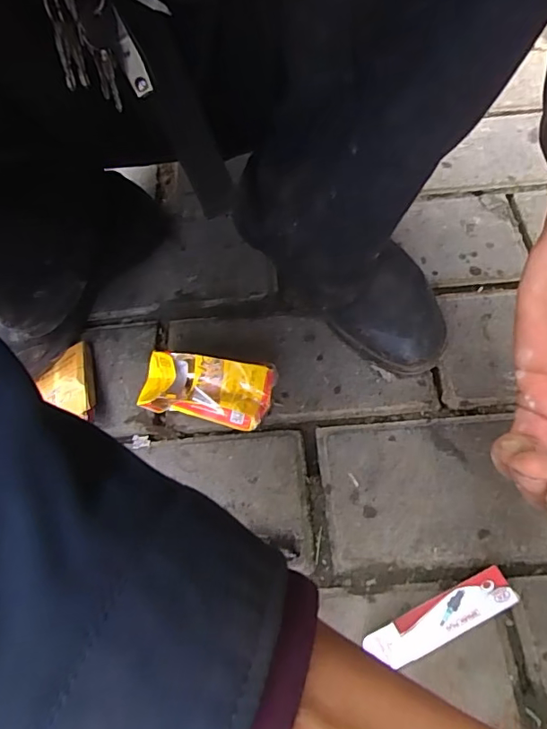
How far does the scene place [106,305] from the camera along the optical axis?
0.51 metres

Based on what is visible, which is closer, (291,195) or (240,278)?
(291,195)

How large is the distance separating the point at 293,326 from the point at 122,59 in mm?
257

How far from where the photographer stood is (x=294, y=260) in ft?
1.23

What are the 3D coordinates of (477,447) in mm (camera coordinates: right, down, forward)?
(165, 67, 419)

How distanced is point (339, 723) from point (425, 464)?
1.107 ft

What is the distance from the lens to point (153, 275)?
0.53 meters

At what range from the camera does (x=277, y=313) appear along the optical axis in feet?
1.63

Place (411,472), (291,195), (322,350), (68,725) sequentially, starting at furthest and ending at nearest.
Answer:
(322,350), (411,472), (291,195), (68,725)

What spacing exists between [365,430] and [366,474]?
38 mm

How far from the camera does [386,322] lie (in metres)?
0.43

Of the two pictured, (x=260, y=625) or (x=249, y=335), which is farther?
(x=249, y=335)

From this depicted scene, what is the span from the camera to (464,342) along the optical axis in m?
0.47

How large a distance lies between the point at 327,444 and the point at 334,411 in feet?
0.10

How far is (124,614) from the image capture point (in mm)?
94

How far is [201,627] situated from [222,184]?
1.237 feet

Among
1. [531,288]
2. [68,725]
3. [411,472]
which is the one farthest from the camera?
[411,472]

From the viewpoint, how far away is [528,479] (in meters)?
0.19

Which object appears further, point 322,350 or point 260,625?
point 322,350

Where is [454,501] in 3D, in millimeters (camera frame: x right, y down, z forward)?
(140, 106, 398)

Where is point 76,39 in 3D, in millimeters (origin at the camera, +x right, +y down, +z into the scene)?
(-113, -186, 290)

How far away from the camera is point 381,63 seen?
23.5 centimetres
